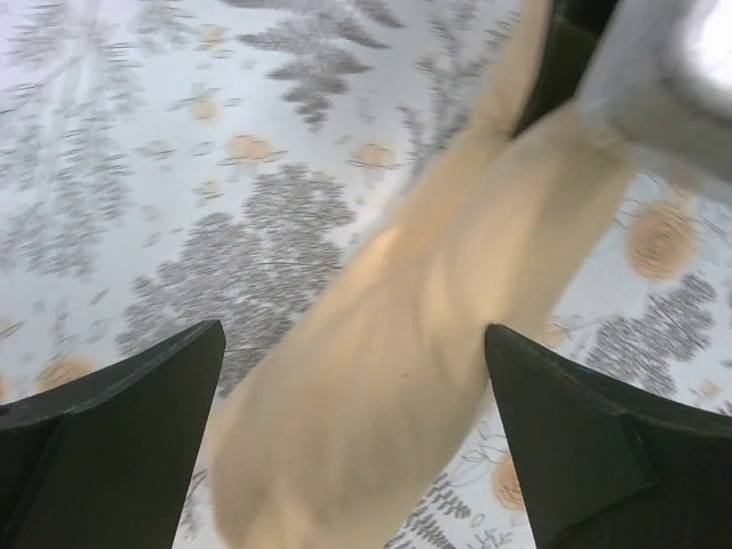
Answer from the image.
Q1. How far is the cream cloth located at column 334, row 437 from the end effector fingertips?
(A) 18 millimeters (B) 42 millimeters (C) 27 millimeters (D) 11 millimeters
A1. B

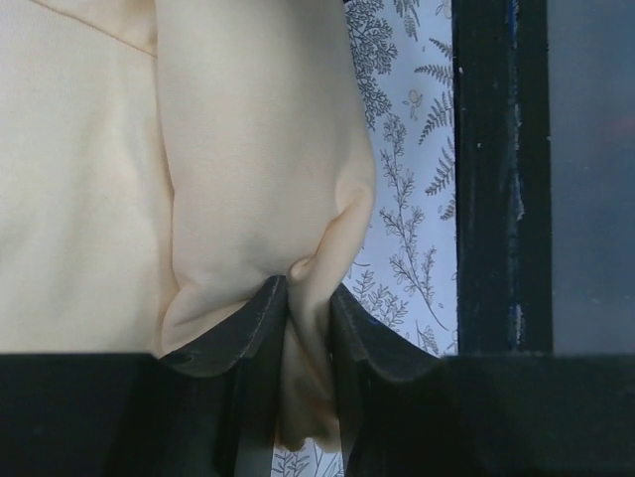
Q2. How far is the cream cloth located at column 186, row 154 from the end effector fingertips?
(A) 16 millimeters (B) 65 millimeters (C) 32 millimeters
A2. B

